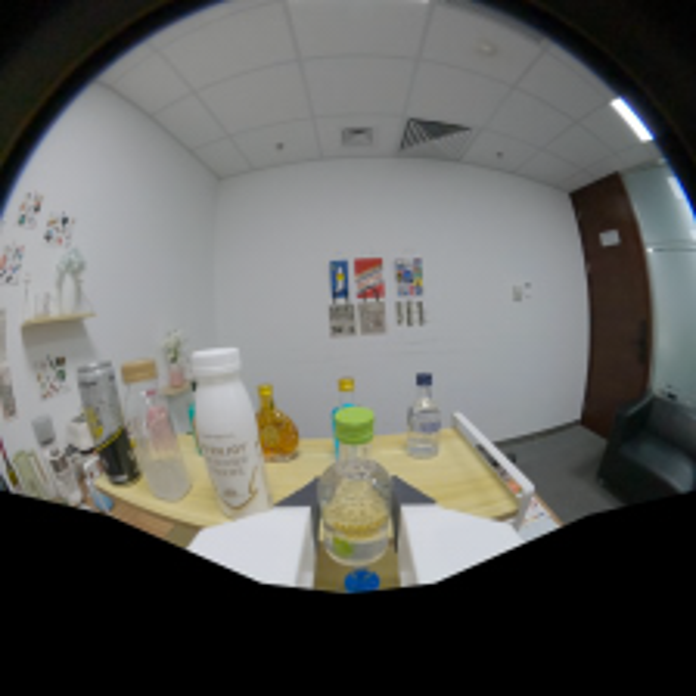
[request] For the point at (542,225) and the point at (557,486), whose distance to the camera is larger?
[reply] the point at (542,225)
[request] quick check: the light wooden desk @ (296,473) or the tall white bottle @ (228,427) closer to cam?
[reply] the tall white bottle
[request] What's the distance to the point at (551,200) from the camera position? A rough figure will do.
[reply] 6 ft
